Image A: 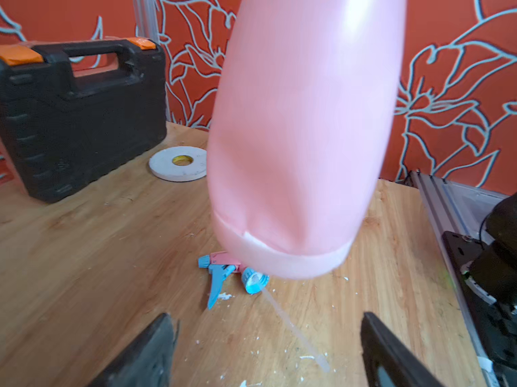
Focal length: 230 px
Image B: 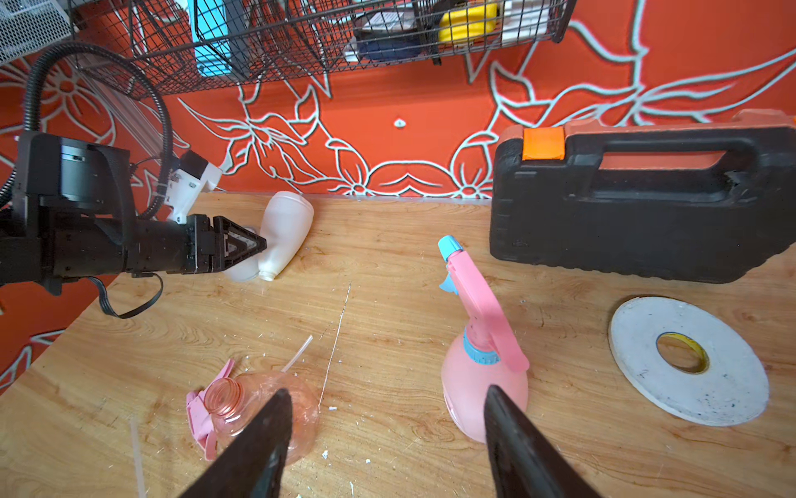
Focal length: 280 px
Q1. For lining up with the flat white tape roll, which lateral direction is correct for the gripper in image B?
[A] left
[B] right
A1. B

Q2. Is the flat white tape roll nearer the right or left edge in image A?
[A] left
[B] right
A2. A

